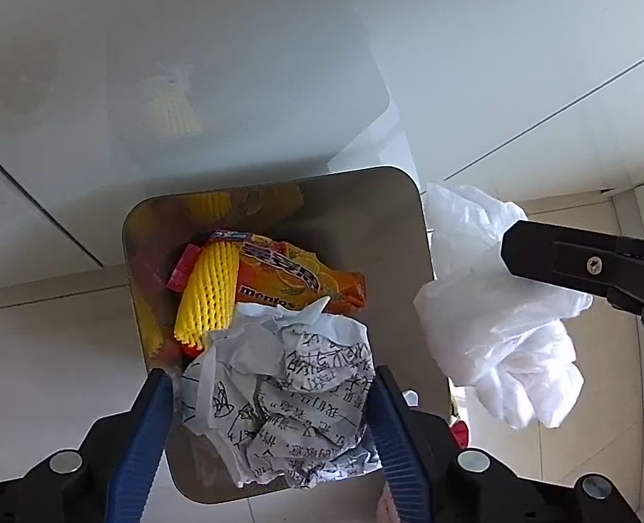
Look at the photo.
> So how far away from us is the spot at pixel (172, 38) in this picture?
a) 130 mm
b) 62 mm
a) 130 mm
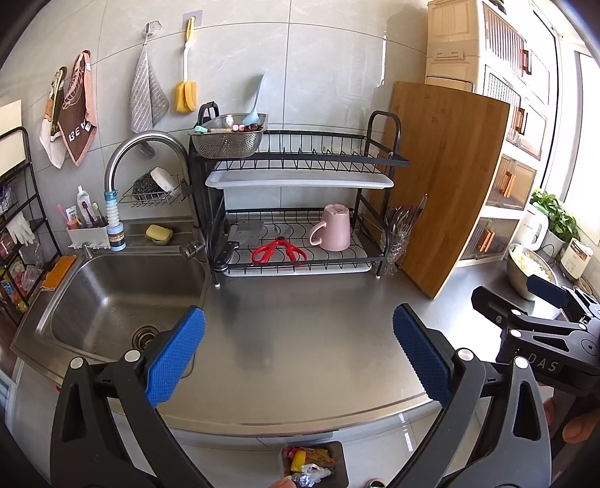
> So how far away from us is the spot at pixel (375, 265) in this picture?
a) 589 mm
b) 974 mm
a) 589 mm
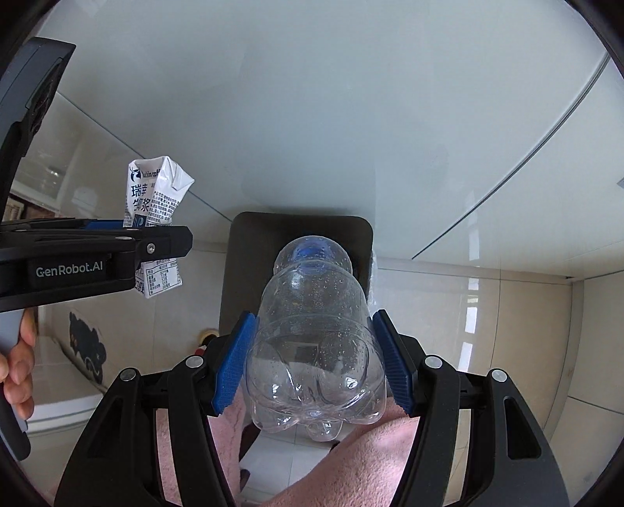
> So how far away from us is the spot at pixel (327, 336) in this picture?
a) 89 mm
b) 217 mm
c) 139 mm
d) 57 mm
a) 89 mm
